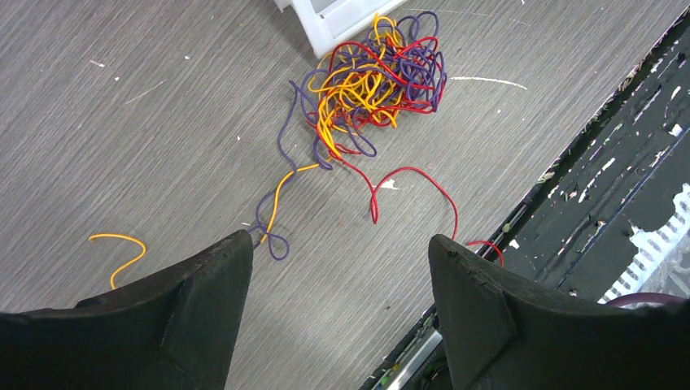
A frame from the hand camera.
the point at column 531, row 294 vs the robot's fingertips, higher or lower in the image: lower
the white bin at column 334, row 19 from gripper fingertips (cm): 17
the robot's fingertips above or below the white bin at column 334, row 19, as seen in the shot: below
